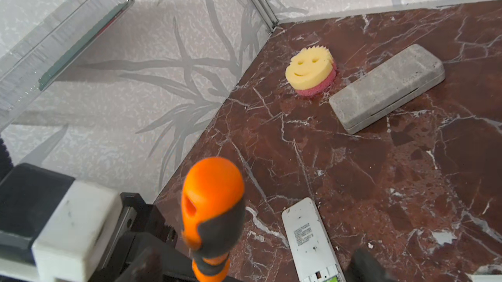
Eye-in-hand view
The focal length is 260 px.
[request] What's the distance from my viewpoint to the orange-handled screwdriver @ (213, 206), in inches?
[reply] ~3.4 in
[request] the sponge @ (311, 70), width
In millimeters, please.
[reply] ~95 mm
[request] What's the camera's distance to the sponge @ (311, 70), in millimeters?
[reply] ~527 mm
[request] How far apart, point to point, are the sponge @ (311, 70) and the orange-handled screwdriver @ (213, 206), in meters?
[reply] ~0.473 m
